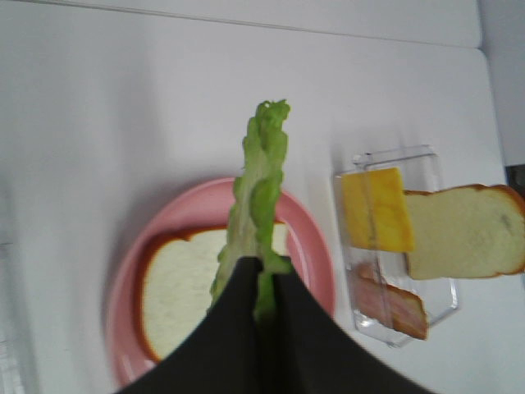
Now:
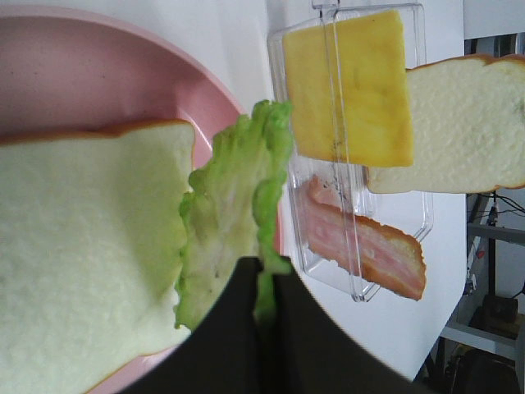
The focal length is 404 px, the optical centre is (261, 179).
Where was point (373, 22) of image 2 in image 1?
[383, 173]
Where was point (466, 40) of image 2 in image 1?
[507, 168]
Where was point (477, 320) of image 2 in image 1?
out of view
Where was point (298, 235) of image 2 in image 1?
[352, 302]
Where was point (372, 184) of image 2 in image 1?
[411, 272]
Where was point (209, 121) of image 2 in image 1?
[295, 222]
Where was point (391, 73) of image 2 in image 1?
[395, 199]
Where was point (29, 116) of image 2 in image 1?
[219, 219]
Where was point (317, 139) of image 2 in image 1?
[360, 236]
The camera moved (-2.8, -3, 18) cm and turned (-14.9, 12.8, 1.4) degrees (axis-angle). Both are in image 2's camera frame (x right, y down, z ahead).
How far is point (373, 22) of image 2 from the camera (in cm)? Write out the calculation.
In image 1: (383, 173)
Lens distortion: small
Corrected for the turn = (383, 173) rotated by (14.9, -12.8, -1.4) degrees = (290, 65)
Shift in x = 290 - 373 = -83 px
Pixels from centre = 290 - 261 = 29 px
Depth = (focal length × move right - pixels from centre × move ahead) / shift = (404 × (-2.8) - 29 × 18) / (-83) = (-1131.2 - 522) / (-83) = -1653.2 / (-83) = 19.9 cm
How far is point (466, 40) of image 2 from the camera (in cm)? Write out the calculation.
In image 1: (507, 168)
Lens distortion: small
Corrected for the turn = (507, 168) rotated by (14.9, -12.8, -1.4) degrees = (402, 61)
Shift in x = 402 - 466 = -64 px
Pixels from centre = 402 - 261 = 141 px
Depth = (focal length × move right - pixels from centre × move ahead) / shift = (404 × (-2.8) - 141 × 18) / (-64) = (-1131.2 - 2538) / (-64) = -3669.2 / (-64) = 57.3 cm
